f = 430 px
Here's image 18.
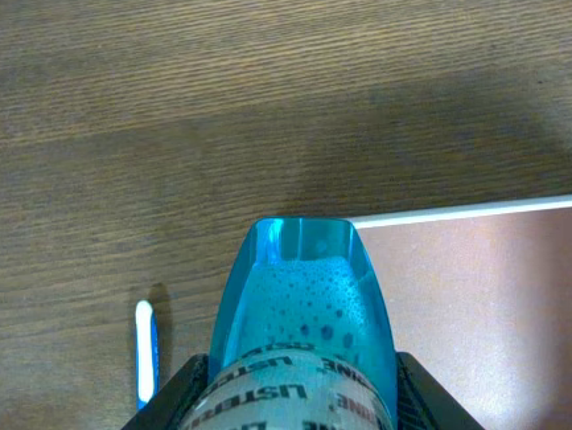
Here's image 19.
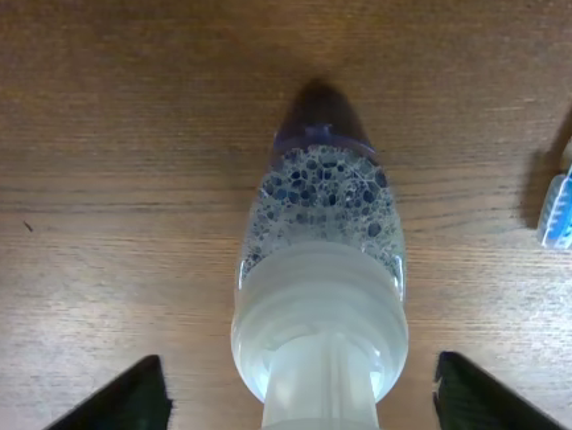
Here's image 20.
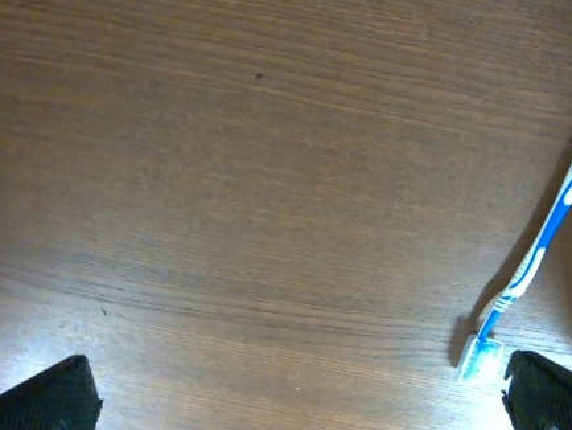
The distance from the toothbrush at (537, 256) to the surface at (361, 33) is 18.3 centimetres.
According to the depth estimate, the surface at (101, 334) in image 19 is 25.8 centimetres from the camera.
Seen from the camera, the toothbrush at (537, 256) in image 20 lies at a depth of 27.4 centimetres.
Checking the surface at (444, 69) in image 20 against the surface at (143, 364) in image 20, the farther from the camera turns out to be the surface at (143, 364) in image 20.
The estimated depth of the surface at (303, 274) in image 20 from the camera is 30.2 centimetres.
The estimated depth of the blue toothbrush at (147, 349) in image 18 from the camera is 21.9 centimetres.
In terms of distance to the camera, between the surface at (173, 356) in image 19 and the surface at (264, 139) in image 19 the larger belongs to the surface at (173, 356) in image 19.
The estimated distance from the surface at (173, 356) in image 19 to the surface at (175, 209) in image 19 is 9.7 centimetres.
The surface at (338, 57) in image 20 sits 26.9 centimetres from the camera.
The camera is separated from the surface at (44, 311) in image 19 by 25.4 centimetres.
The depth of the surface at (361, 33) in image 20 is 26.5 centimetres.
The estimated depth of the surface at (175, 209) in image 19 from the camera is 22.3 centimetres.
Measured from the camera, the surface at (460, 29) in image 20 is 25.8 centimetres away.
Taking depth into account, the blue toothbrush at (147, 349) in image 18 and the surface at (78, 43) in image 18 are 16.4 centimetres apart.
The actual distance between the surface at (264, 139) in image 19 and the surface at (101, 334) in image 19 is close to 15.5 centimetres.
